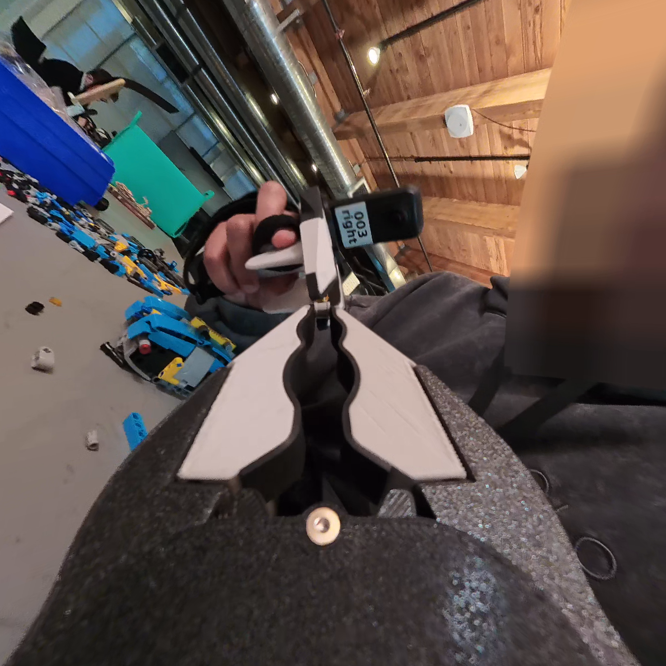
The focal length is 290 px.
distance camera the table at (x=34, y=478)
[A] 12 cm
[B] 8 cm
[A]

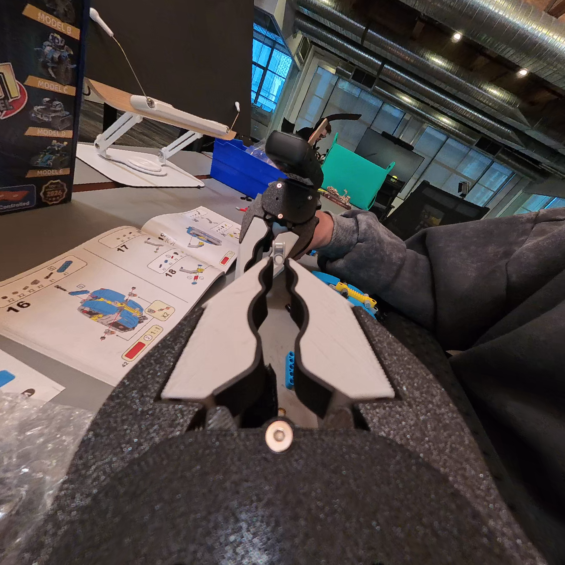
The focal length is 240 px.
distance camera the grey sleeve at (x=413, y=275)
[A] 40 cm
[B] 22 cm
[A]

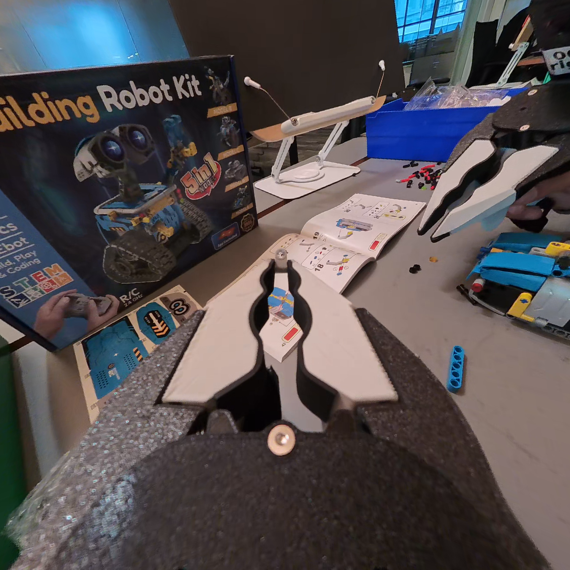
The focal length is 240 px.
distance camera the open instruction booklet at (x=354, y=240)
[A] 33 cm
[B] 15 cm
[A]

